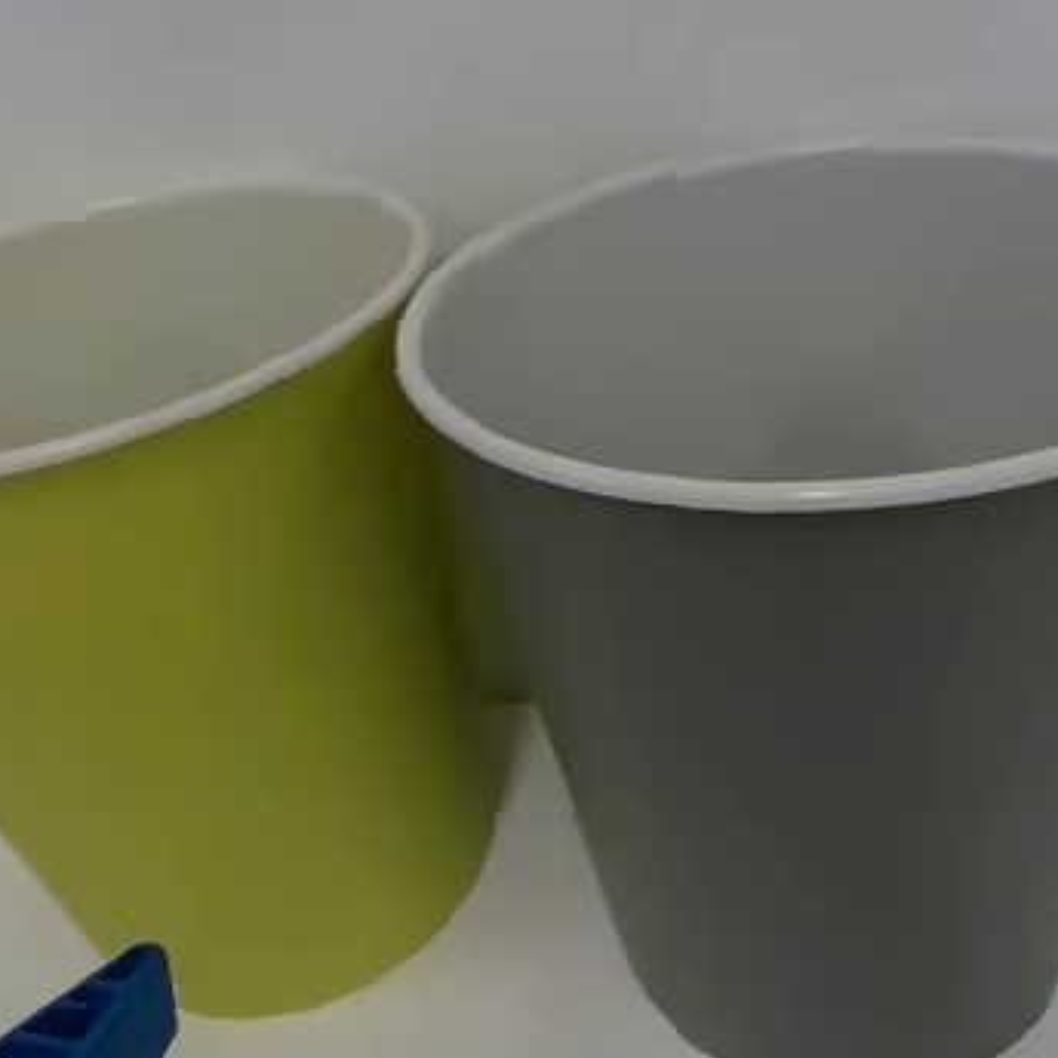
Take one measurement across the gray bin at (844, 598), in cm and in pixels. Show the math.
Actual size ≈ 26.5 cm
Edge pixels: (626, 949), (906, 148)
Size in the image = √((906 - 626)² + (949 - 148)²) = 849 px
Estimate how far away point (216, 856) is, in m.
0.368
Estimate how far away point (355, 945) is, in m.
0.413
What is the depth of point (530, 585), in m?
0.282
